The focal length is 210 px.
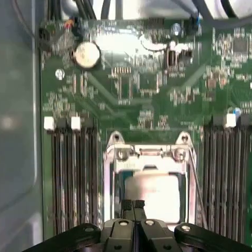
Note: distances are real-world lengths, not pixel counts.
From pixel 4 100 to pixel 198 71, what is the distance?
0.470ft

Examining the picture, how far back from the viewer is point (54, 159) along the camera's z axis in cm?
17.1

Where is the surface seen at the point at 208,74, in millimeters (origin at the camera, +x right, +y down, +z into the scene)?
(67, -42, 170)

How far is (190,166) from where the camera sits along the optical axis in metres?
0.17

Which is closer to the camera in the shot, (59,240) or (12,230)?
(59,240)

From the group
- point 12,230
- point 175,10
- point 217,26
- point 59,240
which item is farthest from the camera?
point 175,10

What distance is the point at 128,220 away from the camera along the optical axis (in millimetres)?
119

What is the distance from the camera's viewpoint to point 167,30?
16.9cm

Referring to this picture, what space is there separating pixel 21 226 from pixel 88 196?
5.3 cm

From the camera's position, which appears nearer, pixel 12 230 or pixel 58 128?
pixel 12 230

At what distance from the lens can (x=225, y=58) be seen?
0.17m

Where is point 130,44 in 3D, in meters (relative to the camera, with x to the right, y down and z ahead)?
(0.004, -0.066, 0.170)

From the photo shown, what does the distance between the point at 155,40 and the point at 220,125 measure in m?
0.08

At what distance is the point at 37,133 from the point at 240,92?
168 mm

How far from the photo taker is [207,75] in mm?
170

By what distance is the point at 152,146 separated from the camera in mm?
167

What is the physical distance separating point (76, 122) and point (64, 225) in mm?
90

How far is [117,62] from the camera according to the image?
0.558 ft

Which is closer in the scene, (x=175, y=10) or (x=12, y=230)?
(x=12, y=230)

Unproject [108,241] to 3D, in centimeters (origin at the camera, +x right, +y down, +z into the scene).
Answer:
(-0.8, 5.2, 9.2)

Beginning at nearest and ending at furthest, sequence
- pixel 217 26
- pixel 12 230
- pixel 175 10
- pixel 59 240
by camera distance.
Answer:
pixel 59 240, pixel 12 230, pixel 217 26, pixel 175 10

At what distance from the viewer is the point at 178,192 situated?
166 millimetres

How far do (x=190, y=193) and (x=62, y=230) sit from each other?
0.11 metres
